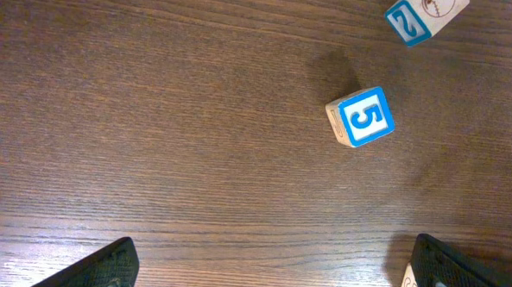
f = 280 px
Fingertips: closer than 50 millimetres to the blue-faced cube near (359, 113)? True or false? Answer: false
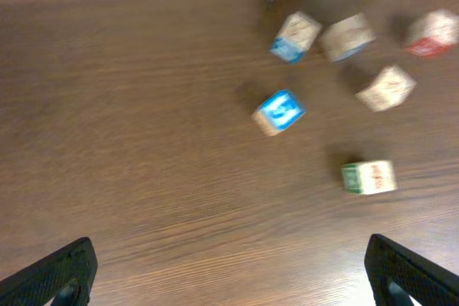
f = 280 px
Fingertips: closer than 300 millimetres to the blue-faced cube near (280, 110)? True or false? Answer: true
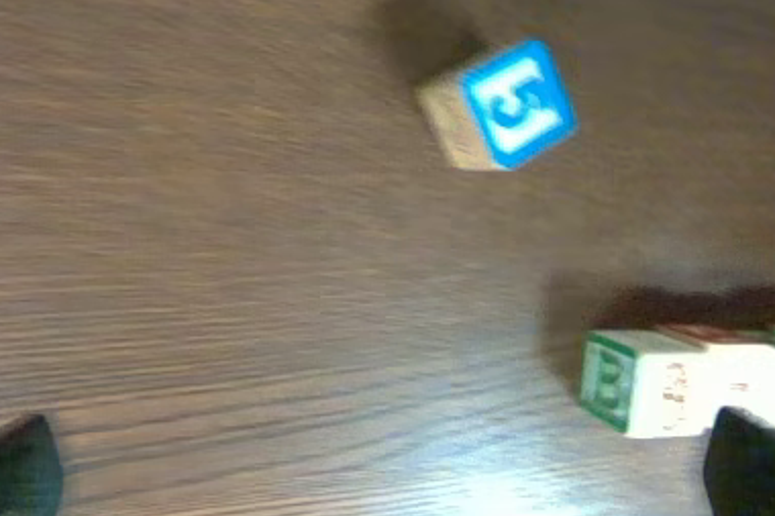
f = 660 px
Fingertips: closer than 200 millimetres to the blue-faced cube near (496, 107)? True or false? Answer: true
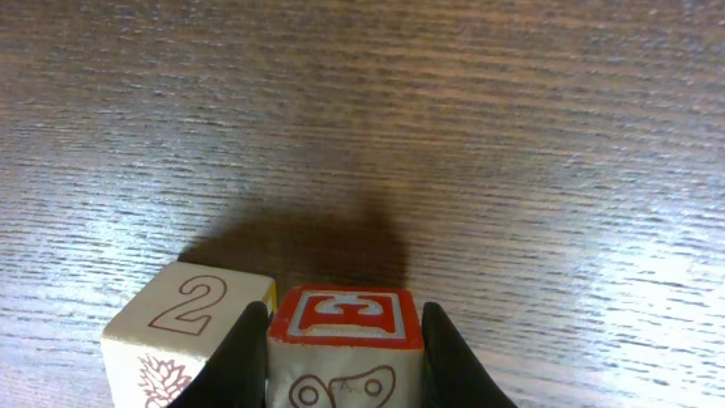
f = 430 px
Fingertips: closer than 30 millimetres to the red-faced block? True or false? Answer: true
